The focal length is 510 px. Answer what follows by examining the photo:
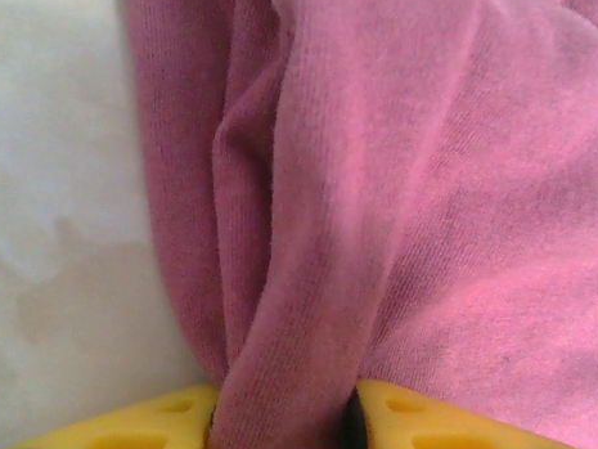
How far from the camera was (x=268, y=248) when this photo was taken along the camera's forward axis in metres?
0.08

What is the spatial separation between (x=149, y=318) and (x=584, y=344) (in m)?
0.11

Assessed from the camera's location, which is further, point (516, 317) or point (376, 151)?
point (516, 317)

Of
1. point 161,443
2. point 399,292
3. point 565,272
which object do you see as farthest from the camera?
point 565,272

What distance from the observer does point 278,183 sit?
0.246 ft

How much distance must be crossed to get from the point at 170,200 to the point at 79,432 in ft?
0.12

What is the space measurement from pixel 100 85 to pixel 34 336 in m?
0.04

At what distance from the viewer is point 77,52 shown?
7.9 centimetres

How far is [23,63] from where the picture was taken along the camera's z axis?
0.07 metres

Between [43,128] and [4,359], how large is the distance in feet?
0.12

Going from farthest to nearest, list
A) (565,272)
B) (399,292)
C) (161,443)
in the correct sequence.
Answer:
1. (565,272)
2. (399,292)
3. (161,443)

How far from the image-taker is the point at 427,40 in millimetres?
83

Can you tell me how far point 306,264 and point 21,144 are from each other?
4.7 cm

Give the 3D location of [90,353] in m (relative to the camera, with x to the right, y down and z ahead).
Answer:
(-0.034, 0.021, 0.081)

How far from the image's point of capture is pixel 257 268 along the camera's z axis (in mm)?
84

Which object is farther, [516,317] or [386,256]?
[516,317]

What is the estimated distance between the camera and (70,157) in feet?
0.26

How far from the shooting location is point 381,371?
0.10 meters

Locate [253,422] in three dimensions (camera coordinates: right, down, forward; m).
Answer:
(-0.006, 0.028, 0.072)

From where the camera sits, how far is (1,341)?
2.94 inches

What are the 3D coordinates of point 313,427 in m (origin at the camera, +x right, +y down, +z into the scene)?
(0.002, 0.031, 0.077)
